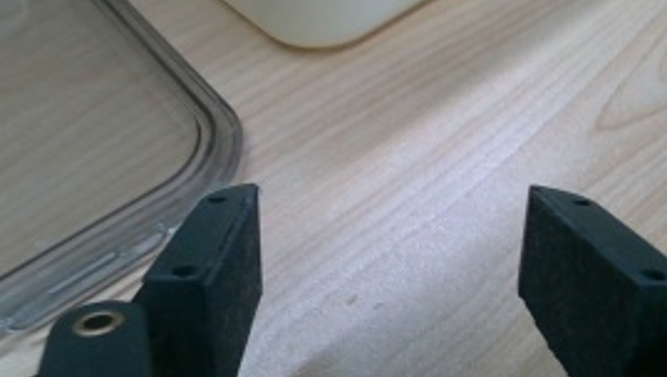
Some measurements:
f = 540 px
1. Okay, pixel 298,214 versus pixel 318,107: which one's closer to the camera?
pixel 298,214
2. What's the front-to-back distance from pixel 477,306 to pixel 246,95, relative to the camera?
52 mm
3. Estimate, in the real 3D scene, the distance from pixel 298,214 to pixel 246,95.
52 mm
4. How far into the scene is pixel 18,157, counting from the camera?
167 mm
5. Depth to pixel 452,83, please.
172 mm
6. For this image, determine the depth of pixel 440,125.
161 mm
